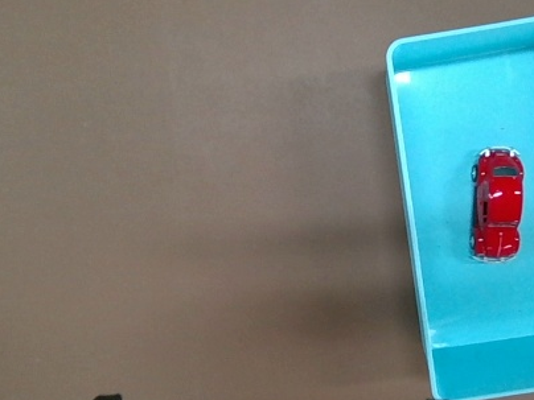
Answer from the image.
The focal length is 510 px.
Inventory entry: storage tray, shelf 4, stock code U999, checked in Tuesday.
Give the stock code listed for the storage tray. U999
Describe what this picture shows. A red toy car sits in a light blue tray on a plain brown surface.
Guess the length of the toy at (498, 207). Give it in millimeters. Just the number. 108
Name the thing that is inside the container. A red toy car
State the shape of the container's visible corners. Rounded
